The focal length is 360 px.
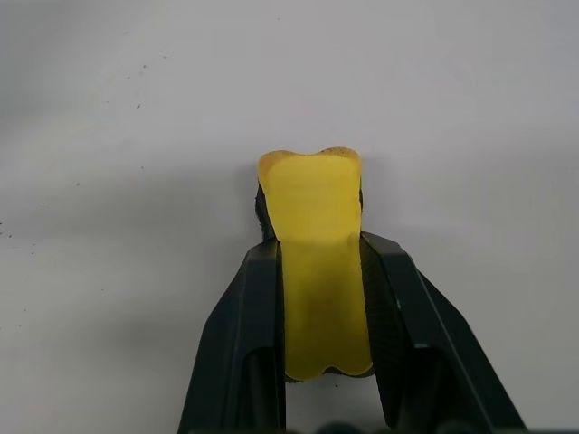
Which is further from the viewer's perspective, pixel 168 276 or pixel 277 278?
pixel 168 276

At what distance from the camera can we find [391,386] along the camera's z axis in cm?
7.0

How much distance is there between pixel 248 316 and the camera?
66mm

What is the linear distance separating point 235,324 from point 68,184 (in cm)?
9.5

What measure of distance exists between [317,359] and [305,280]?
20mm

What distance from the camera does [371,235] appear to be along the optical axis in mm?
97

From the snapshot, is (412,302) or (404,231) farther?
(404,231)

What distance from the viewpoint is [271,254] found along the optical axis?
8.4 cm

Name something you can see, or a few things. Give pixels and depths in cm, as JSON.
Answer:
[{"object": "eraser", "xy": [314, 262], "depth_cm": 9.4}]

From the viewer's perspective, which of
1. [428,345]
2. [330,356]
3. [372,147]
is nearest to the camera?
[428,345]

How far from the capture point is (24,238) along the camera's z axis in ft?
0.387

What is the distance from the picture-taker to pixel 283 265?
0.304 feet

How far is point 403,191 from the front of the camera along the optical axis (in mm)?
121

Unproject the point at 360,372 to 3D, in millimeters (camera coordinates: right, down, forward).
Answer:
(19, 39, 90)

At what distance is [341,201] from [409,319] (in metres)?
0.043

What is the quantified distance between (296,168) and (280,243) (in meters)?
0.022

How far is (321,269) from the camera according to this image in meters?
0.093

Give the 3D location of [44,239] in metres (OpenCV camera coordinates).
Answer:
(-0.080, 0.008, 0.118)
